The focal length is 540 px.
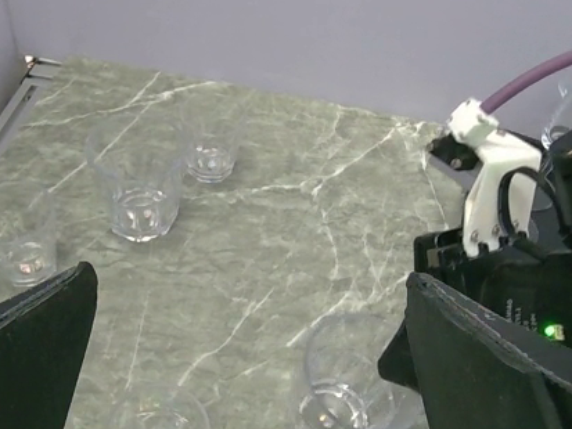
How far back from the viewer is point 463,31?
0.595m

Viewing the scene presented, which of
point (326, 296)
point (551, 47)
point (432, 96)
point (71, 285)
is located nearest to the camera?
point (71, 285)

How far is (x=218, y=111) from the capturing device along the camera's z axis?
63.2 cm

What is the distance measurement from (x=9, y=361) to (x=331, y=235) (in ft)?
1.465

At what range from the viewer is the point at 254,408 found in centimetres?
41.2

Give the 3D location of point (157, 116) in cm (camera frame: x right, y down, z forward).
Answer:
(-14.5, -11.0, 60.6)

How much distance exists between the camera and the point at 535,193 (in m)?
0.294

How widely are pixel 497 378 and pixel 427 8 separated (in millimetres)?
562

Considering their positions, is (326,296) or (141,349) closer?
(141,349)

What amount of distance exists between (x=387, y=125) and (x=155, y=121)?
0.275 m

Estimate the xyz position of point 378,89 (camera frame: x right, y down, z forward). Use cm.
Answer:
(11.2, -15.1, 65.8)

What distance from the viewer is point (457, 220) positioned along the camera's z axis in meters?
0.577

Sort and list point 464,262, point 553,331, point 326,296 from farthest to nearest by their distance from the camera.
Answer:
point 326,296 > point 464,262 > point 553,331

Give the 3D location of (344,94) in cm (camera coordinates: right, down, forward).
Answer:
(7.1, -14.7, 66.9)

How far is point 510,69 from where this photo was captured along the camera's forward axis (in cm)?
62.4

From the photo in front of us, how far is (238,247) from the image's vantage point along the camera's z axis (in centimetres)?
51.1

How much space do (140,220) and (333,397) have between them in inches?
8.90

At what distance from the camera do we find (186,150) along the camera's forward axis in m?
0.574

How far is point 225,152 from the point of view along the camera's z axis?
575 mm

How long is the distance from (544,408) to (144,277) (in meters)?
0.430

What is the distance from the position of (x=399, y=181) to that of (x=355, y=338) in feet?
0.679

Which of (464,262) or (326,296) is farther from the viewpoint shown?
(326,296)

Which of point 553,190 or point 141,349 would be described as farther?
point 141,349
